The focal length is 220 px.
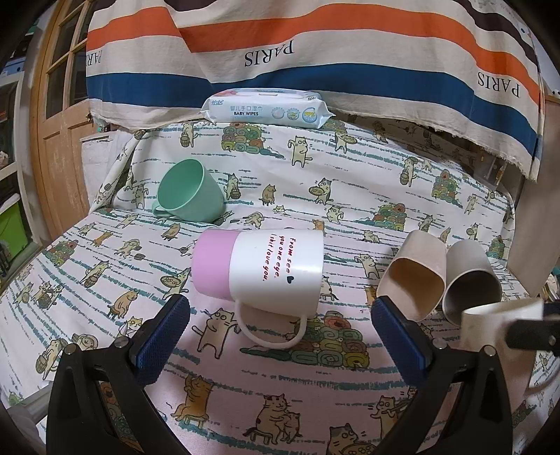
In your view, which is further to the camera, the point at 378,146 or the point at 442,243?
the point at 378,146

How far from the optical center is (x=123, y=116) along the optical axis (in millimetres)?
283

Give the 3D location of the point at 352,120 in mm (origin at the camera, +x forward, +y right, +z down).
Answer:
(427, 168, -261)

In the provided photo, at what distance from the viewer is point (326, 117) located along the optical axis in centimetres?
30.7

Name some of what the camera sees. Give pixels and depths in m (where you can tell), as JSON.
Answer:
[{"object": "wooden door", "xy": [56, 105]}, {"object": "beige cup", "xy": [413, 277], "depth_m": 0.239}, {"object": "green cup", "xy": [189, 193]}, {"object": "striped cloth", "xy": [315, 53], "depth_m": 0.293}, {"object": "grey cup", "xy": [473, 284]}, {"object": "baby wipes pack", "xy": [266, 110], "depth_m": 0.302}]

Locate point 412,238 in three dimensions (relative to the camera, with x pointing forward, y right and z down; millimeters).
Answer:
(223, 160, 6)

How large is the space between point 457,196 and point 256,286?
0.441 meters

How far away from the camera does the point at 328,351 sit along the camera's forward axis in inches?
6.42

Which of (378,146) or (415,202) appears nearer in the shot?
(378,146)

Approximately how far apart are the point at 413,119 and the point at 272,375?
43.4 cm

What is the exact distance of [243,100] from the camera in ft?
0.968

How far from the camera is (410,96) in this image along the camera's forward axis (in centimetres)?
28.0

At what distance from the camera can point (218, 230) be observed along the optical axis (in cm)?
19.1

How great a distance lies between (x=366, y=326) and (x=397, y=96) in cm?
38.6

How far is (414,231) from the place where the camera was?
244 mm

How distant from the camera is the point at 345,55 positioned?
10.92 inches

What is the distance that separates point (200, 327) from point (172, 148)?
0.321 metres

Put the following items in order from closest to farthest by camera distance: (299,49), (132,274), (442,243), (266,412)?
(266,412), (132,274), (442,243), (299,49)
